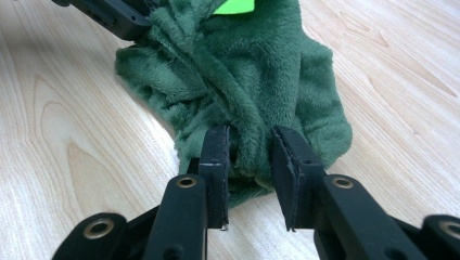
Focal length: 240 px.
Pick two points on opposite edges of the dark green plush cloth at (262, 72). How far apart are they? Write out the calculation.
True span ≈ 10.2 cm
Edge pixels: (174, 129), (313, 40)
Span in the image = √((313 − 174)² + (129 − 40)²) = 165 px
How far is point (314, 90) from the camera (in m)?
0.128
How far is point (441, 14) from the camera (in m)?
0.259
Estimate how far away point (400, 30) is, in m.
0.242
